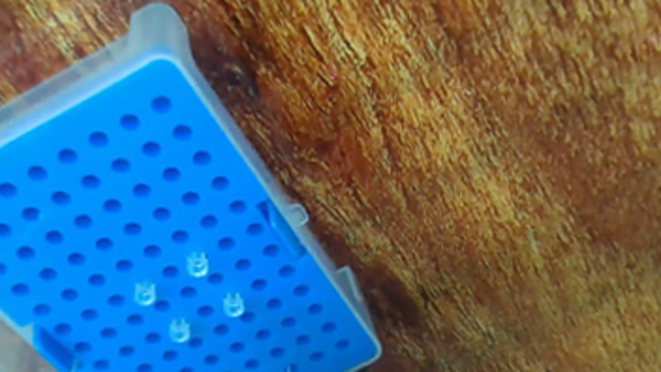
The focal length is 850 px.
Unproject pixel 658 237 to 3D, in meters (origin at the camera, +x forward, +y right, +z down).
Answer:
(0.301, 0.114, 0.018)

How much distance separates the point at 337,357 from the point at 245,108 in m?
0.082

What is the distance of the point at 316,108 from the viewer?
0.250 m

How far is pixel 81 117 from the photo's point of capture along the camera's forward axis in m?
0.200

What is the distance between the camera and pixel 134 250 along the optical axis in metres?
0.225

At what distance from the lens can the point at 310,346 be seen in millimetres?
257

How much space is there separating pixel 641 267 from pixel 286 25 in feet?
0.531

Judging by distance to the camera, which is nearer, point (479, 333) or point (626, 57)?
point (626, 57)

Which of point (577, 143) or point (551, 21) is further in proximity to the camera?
point (577, 143)

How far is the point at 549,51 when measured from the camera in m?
0.252

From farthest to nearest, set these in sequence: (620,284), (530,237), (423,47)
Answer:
(620,284), (530,237), (423,47)

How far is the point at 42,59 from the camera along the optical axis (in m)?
0.227

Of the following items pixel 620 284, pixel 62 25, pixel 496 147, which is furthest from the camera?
pixel 620 284

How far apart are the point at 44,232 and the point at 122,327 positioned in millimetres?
39

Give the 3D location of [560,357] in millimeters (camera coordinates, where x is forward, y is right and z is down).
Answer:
(329, 89, 67)

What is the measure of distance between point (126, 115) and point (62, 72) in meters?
0.035

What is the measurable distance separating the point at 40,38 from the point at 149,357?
3.76 inches

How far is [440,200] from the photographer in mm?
277

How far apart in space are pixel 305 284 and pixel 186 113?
2.57 inches

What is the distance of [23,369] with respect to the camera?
0.279 meters

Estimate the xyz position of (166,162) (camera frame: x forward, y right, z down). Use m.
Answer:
(0.211, -0.041, -0.006)

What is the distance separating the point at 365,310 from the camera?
272 mm

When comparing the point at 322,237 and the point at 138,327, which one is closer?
the point at 138,327
